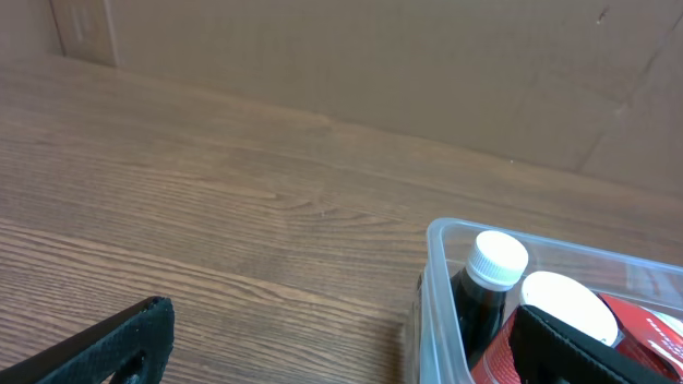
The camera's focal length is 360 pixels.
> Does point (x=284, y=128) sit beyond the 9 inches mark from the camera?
yes
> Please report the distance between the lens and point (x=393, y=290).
12.2 inches
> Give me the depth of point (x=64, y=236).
11.3 inches
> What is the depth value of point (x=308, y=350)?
9.8 inches
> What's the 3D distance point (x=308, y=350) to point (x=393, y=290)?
3.7 inches
